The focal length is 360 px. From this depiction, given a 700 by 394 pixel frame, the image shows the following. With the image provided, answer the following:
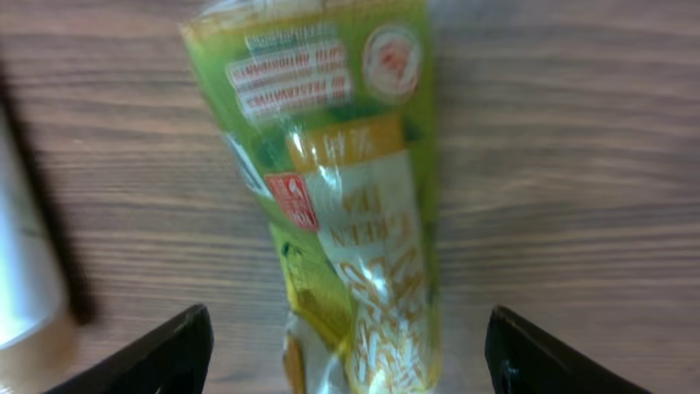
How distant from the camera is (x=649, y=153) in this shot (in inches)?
4.72

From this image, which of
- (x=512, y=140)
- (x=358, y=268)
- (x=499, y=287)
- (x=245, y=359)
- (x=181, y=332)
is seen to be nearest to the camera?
(x=181, y=332)

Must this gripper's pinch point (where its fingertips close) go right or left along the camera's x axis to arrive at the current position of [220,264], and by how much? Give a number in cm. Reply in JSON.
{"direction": "left", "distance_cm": 5.3}

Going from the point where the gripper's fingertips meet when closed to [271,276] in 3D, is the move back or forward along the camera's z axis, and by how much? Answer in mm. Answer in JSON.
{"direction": "forward", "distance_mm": 55}

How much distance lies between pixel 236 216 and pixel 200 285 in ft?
0.13

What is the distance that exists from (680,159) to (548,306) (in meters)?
0.07

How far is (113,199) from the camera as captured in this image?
143 mm

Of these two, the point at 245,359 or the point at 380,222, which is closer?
the point at 380,222

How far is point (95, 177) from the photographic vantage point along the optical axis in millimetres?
140

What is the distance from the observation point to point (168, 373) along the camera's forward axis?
2.93 inches

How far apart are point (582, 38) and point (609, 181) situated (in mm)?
50

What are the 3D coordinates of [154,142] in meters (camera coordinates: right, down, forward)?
(-0.072, -0.020, 0.133)

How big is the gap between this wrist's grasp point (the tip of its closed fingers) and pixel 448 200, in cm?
6.2

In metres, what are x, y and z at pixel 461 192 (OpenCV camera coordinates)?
(0.042, -0.001, 0.130)

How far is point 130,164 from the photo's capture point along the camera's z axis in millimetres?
137

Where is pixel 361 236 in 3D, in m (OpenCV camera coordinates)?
(0.004, 0.011, 0.095)

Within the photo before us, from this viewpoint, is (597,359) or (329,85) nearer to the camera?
(329,85)

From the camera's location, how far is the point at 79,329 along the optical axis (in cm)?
17.0

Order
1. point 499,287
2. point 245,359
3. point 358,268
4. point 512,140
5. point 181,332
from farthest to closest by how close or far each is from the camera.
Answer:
point 245,359
point 499,287
point 512,140
point 358,268
point 181,332

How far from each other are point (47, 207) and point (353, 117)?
0.14 m

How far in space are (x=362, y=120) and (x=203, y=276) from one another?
10.8 cm

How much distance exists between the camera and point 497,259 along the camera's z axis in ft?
0.46

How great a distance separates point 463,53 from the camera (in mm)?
113

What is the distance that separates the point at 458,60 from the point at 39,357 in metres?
0.19

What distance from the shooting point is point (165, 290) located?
0.516 ft

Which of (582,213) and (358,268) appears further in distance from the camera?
(582,213)

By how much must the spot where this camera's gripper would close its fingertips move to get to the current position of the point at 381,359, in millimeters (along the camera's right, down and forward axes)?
(11, 16, 16)
